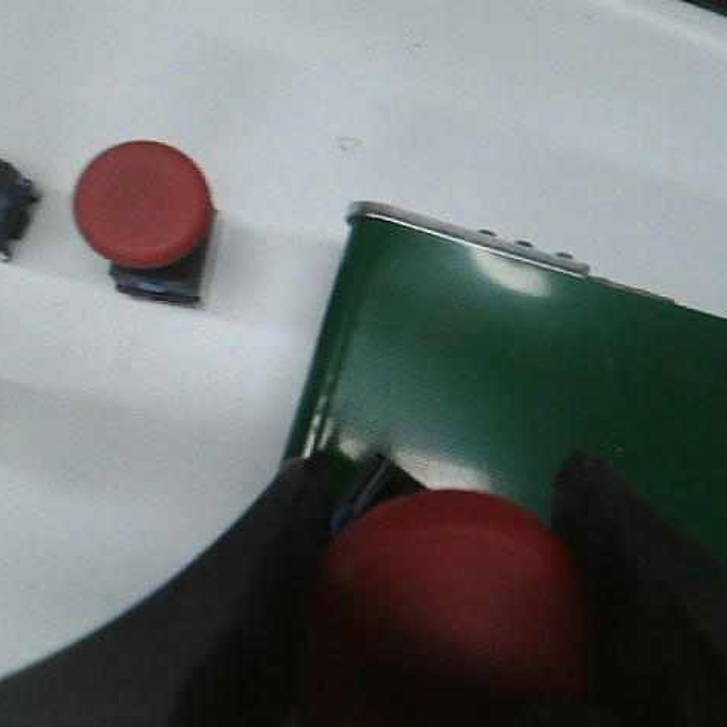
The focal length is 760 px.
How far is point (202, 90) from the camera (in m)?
0.307
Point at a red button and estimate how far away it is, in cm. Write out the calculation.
Pixel: (142, 209)
Opposite edges: (84, 234), (203, 175)
Size in pixels = √((203 − 84)² + (234 − 175)²) = 133 px
Real size ≈ 3.8 cm
Depth = focal length × real size ÷ size in pixels = 760 × 3.8 ÷ 133 = 21.7 cm
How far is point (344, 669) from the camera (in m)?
0.097
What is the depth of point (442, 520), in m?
0.102
